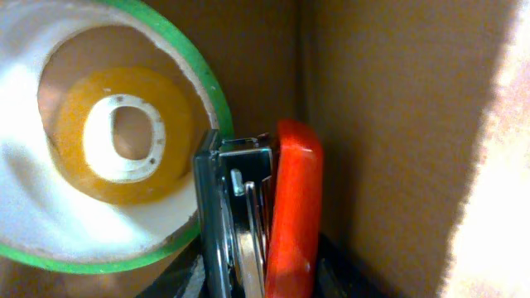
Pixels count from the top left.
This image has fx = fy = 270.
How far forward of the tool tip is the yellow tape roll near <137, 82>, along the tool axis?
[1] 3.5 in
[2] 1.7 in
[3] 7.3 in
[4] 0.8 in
2
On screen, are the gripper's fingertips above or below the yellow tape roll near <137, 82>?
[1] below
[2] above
1
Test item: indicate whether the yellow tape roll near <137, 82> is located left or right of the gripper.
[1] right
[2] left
2
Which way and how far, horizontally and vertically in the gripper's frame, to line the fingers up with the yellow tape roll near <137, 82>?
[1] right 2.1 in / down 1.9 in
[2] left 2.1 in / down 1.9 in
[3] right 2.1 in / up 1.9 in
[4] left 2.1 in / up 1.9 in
4
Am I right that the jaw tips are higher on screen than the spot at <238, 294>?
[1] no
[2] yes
2
